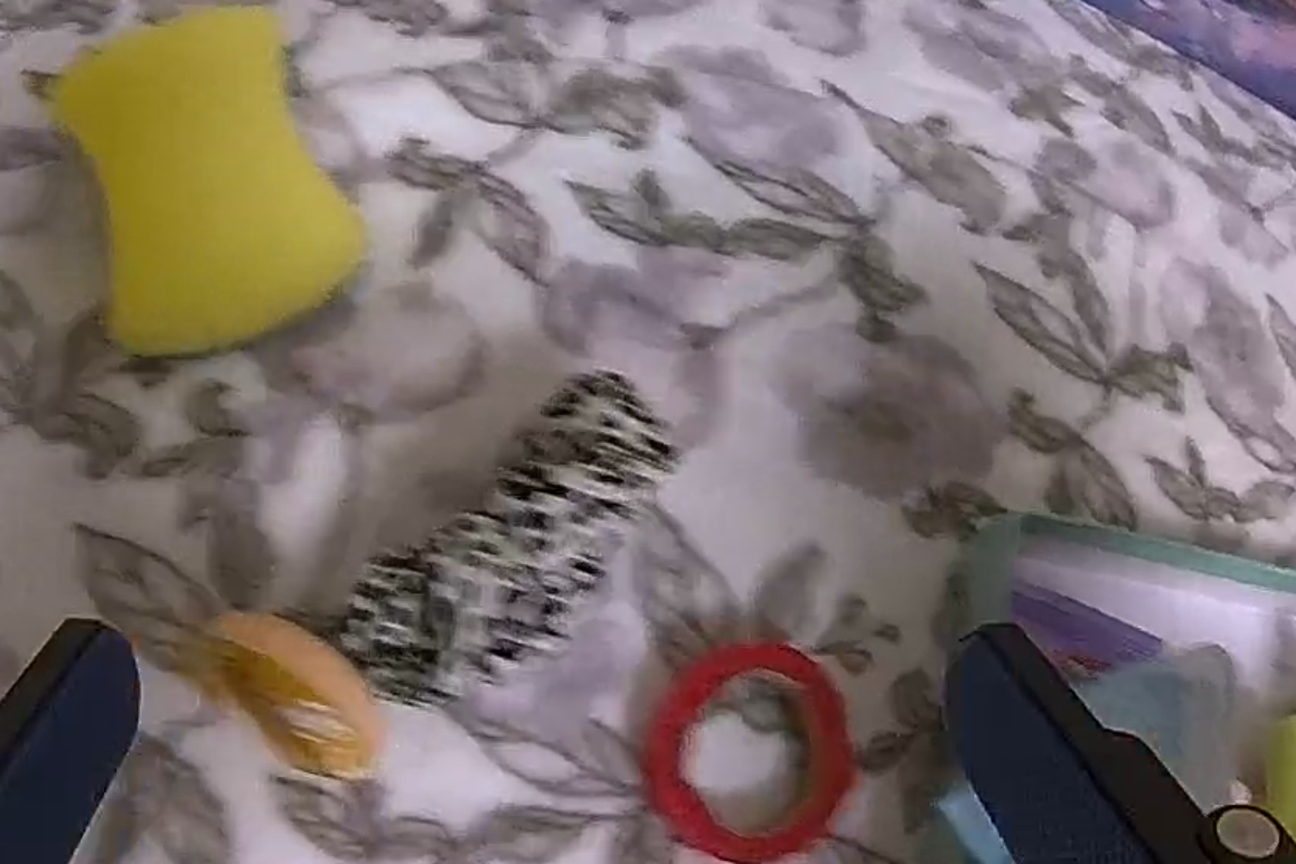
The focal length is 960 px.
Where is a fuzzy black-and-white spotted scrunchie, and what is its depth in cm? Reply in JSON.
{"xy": [491, 589], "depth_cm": 19.8}
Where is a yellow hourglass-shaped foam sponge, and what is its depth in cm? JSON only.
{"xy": [232, 232], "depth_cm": 25.0}
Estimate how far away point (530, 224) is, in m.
0.297
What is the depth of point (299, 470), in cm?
25.6
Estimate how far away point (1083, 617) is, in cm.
22.5
